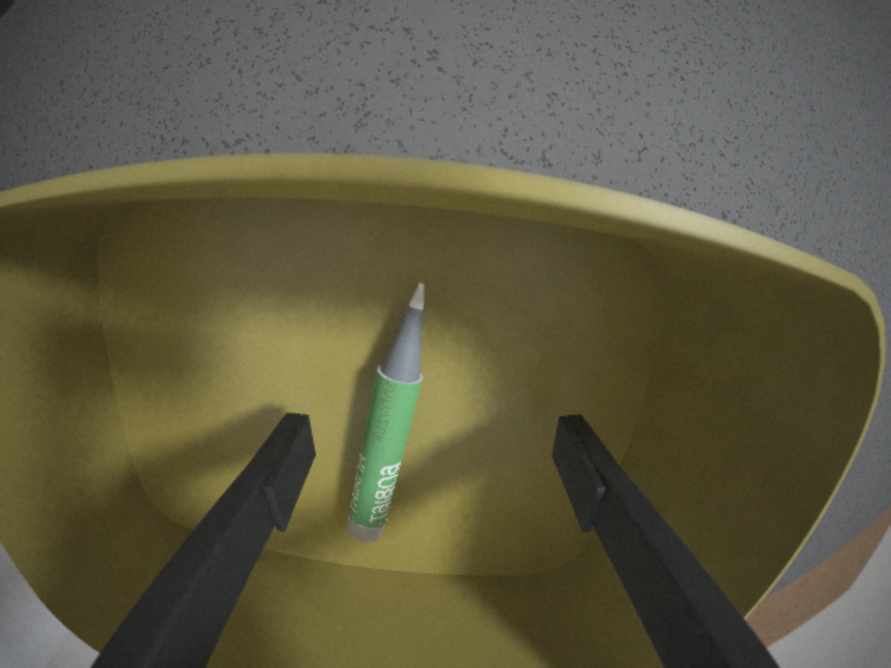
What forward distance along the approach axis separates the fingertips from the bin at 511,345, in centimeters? 1.9 centimeters
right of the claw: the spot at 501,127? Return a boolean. true
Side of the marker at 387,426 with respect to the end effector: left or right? left
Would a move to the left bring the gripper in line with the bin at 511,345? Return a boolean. false
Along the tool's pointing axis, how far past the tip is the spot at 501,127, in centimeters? 2.5 centimeters
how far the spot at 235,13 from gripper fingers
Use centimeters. 16.6 centimeters
